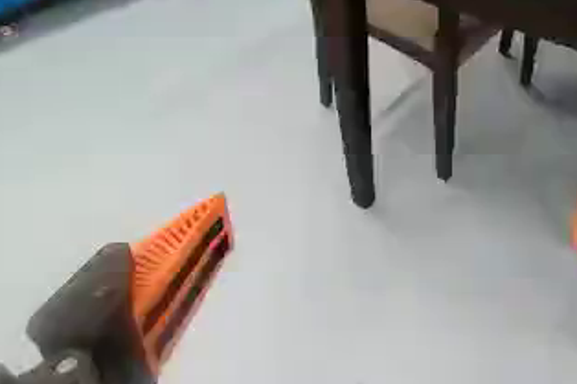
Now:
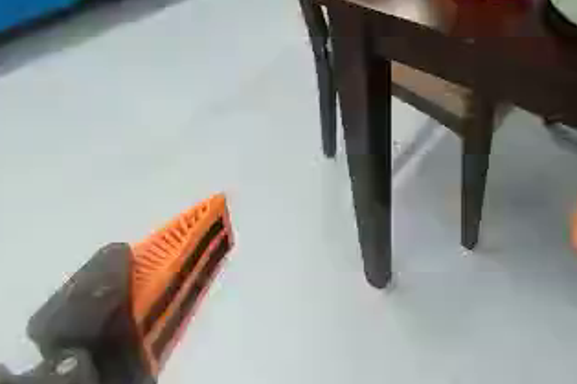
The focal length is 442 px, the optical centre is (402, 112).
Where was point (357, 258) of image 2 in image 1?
[345, 186]
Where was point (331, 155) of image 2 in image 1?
[328, 104]
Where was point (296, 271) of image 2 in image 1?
[294, 195]
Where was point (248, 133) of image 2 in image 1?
[255, 87]
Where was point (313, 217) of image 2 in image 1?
[309, 155]
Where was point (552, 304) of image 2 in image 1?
[513, 224]
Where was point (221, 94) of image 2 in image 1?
[231, 56]
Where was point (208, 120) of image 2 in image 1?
[220, 76]
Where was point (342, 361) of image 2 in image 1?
[330, 262]
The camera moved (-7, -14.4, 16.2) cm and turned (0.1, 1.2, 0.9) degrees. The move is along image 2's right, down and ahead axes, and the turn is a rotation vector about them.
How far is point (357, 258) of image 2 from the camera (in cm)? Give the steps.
Same point in image 1: (345, 186)
Lens distortion: small
Corrected for the turn = (345, 186) rotated by (-0.1, -1.2, -0.9) degrees = (337, 188)
Shift in y = 188 - 258 = -70 px
Pixels from centre = 188 - 112 = 76 px
Depth = (focal length * move down - pixels from centre * move ahead) / shift = (442 * (-14.4) - 76 * 16.2) / (-70) = (-6364.8 - 1231.2) / (-70) = -7596 / (-70) = 108.5 cm
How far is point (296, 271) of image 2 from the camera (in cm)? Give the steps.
Same point in image 1: (294, 195)
Lens distortion: small
Corrected for the turn = (294, 195) rotated by (-0.1, -1.2, -0.9) degrees = (285, 198)
Shift in y = 198 - 271 = -73 px
Pixels from centre = 198 - 112 = 86 px
Depth = (focal length * move down - pixels from centre * move ahead) / shift = (442 * (-14.4) - 86 * 16.2) / (-73) = (-6364.8 - 1393.2) / (-73) = -7758 / (-73) = 106.3 cm
